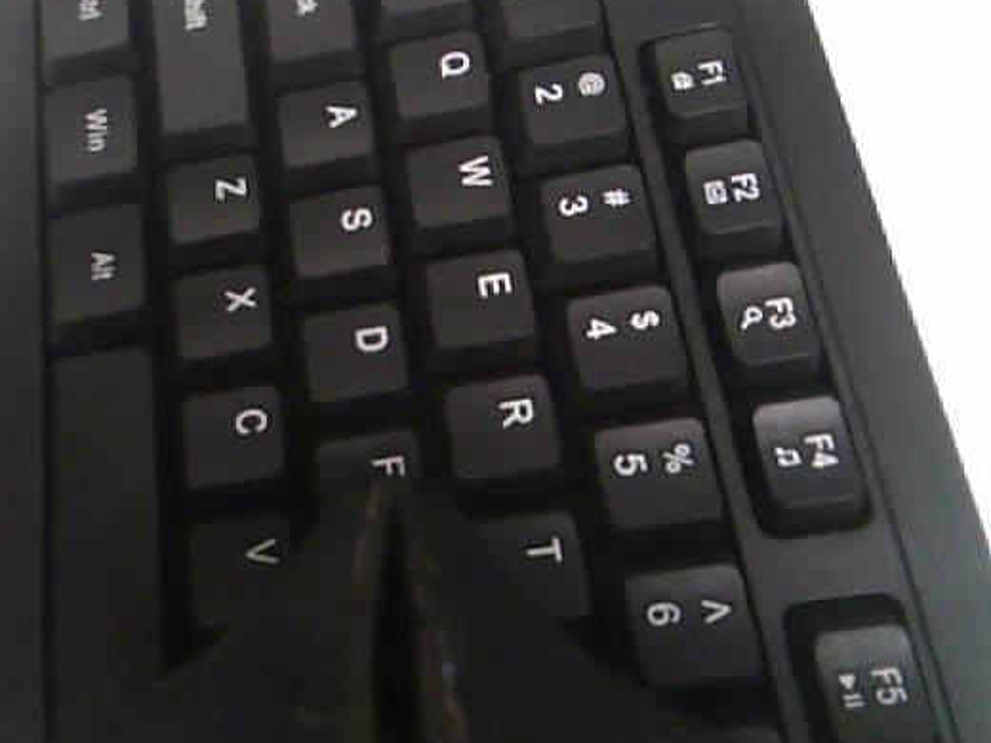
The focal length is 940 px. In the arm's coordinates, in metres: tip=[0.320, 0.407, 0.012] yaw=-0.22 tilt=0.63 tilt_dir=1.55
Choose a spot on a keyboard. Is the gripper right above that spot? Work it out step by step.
Keyboard: at (485, 204)
Where the gripper would land: (396, 597)
Offset right in the image ≈ 0.012 m
Offset up in the image ≈ 0.057 m
Image right, in the arm's axes = (cos(yaw), sin(yaw)) = (cos(-0.22), sin(-0.22)) = (0.976, -0.218)
Image up, in the arm's axes = (-sin(yaw), cos(yaw)) = (0.218, 0.976)
Move = offset right * image right + offset up * image up = 0.012 * (0.976, -0.218) + 0.057 * (0.218, 0.976) = (0.024, 0.053) m
Goal = tip + move = (0.320, 0.407) + (0.024, 0.053) = (0.344, 0.460) m
Distance to move = sqrt(0.024^2 + 0.053^2) = 0.058 m
Lined up (within 0.02 m)? 0.058 >= 0.02, so no
